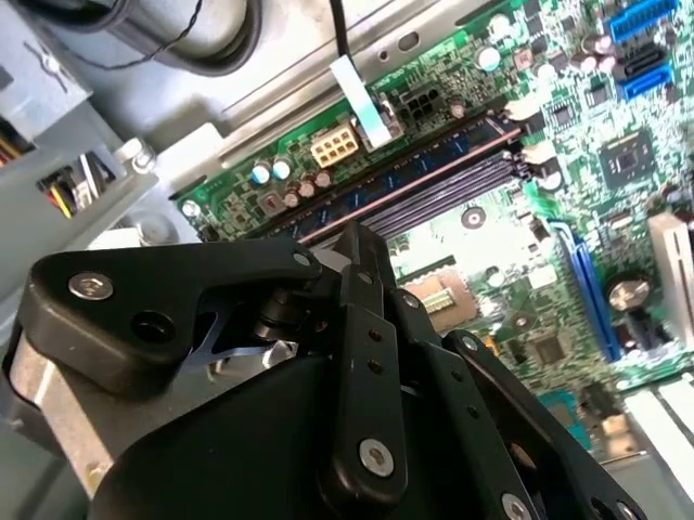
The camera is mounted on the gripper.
[request] Report the depth value at pixel column 210, row 261.
[reply] 3.7 in
[request] is pixel column 465, row 176 behind pixel column 286, row 397 depth-wise
[reply] yes
[request] Looking at this photo, what's the depth of pixel column 432, row 33?
[reply] 7.0 in
[request] How far is pixel column 196, row 140 from me, looking through this camera?
[reply] 7.8 in
[request] is pixel column 187, row 96 further away than 17 in from cam
[reply] no
